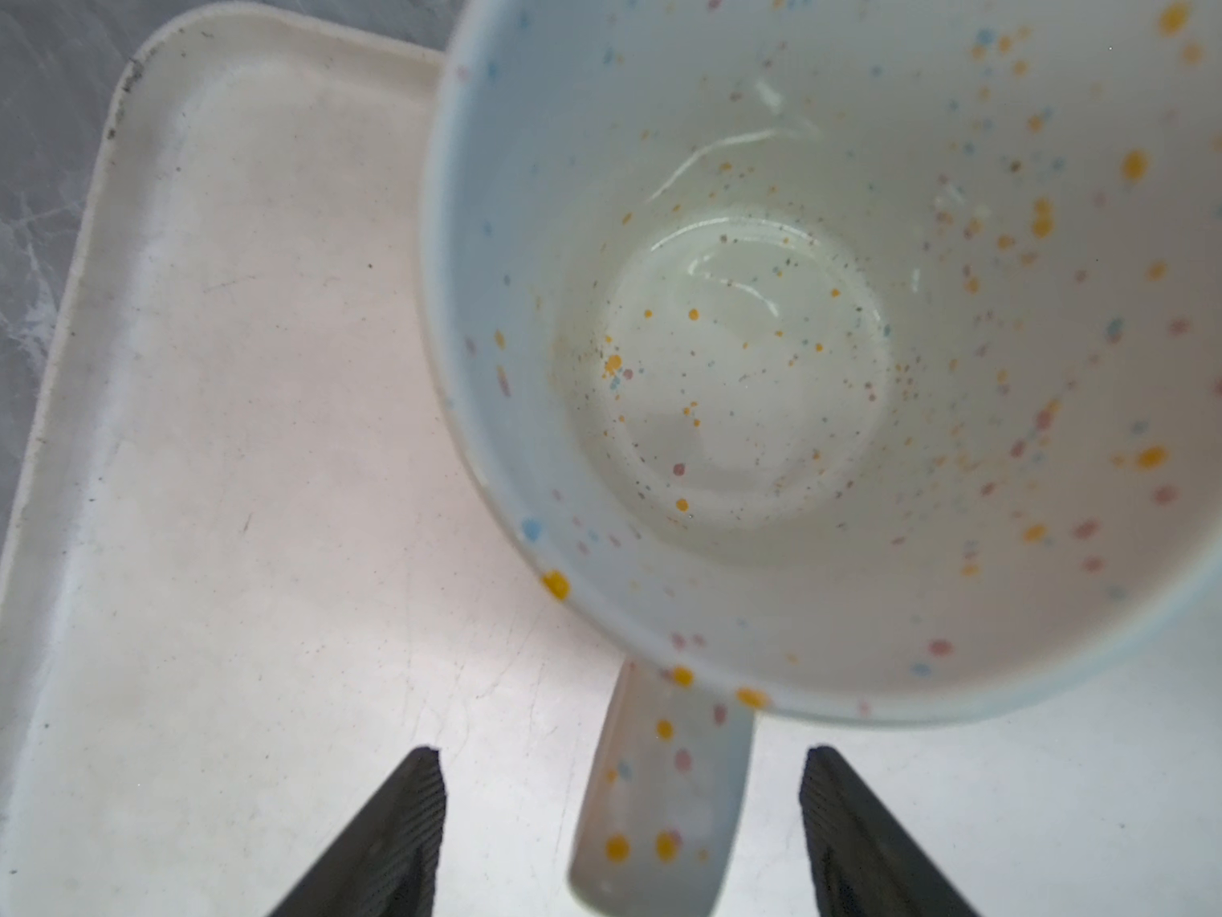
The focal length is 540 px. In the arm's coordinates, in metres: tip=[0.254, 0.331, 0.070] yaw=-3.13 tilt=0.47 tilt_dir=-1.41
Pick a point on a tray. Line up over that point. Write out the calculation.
Tray: pixel (214, 499)
Spot straight below the gripper: (625, 775)
Offset right in the picture ≈ -0.120 m
Offset up in the picture ≈ 0.042 m
Picture right, in the arm's axes = (cos(yaw), sin(yaw)) = (cos(-3.13), sin(-3.13)) = (-1.000, -0.012)
Picture up, in the arm's axes = (-sin(yaw), cos(yaw)) = (0.012, -1.000)
Move = offset right × picture right + offset up × picture up = -0.120 × (-1.000, -0.012) + 0.042 × (0.012, -1.000) = (0.121, -0.041) m
New position = tip + move = (0.254, 0.331) + (0.121, -0.041) = (0.375, 0.290) m
Length of the move = √(0.121² + (-0.041)²) = 0.128 m
Lined up already (within 0.02 m)? 0.128 ≥ 0.02, so no
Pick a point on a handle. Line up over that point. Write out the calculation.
Handle: pixel (656, 817)
Spot straight below the gripper: (625, 775)
Offset right in the picture ≈ 0.006 m
Offset up in the picture ≈ 0.013 m, after correcting for the viewing angle (in raw pixels, the point is below the landing spot)
Picture right, in the arm's axes = (cos(yaw), sin(yaw)) = (cos(-3.13), sin(-3.13)) = (-1.000, -0.012)
Picture up, in the arm's axes = (-sin(yaw), cos(yaw)) = (0.012, -1.000)
Move = offset right × picture right + offset up × picture up = 0.006 × (-1.000, -0.012) + 0.013 × (0.012, -1.000) = (-0.006, -0.013) m
New position = tip + move = (0.254, 0.331) + (-0.006, -0.013) = (0.248, 0.318) m
Length of the move = √((-0.006)² + (-0.013)²) = 0.014 m
Lined up already (within 0.02 m)? 0.014 < 0.02, so yes
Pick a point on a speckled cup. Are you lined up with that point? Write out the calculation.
Speckled cup: pixel (881, 335)
Spot straight below the gripper: (625, 775)
Offset right in the picture ≈ 0.063 m
Offset up in the picture ≈ 0.082 m
Picture right, in the arm's axes = (cos(yaw), sin(yaw)) = (cos(-3.13), sin(-3.13)) = (-1.000, -0.012)
Picture up, in the arm's axes = (-sin(yaw), cos(yaw)) = (0.012, -1.000)
Move = offset right × picture right + offset up × picture up = 0.063 × (-1.000, -0.012) + 0.082 × (0.012, -1.000) = (-0.062, -0.083) m
New position = tip + move = (0.254, 0.331) + (-0.062, -0.083) = (0.192, 0.248) m
Length of the move = √((-0.062)² + (-0.083)²) = 0.104 m
Lined up (within 0.02 m)? 0.104 ≥ 0.02, so no
